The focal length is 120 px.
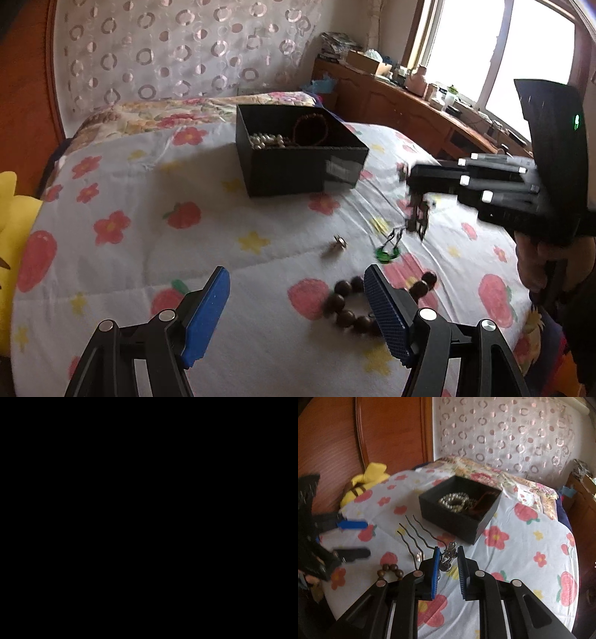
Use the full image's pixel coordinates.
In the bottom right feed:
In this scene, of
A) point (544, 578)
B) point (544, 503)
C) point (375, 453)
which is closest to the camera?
point (544, 578)

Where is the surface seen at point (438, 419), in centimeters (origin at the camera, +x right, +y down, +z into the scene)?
(-15.9, -175.3, 162.8)

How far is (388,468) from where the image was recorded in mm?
883

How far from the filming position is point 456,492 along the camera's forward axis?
1.039 ft

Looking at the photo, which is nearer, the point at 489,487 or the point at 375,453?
the point at 489,487

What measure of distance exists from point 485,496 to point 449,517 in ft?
0.389

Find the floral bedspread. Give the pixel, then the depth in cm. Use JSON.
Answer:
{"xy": [518, 545], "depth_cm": 20.5}

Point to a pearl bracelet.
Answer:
(454, 502)

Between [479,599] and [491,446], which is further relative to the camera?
[491,446]

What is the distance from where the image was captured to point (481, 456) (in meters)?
1.785

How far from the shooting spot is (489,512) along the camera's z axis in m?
0.202

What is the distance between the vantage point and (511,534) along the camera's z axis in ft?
0.739

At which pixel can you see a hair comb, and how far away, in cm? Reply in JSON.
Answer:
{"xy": [417, 534], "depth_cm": 22.9}

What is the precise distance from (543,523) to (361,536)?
44.5cm

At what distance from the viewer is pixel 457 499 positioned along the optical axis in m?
0.279

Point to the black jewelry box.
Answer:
(458, 513)

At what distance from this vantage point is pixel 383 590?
0.189 feet

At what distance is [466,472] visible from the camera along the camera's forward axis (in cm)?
107.4

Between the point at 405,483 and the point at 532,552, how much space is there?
41.1cm

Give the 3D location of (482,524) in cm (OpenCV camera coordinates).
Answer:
(5.8, 1.0, 19.2)

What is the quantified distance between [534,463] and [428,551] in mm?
2034
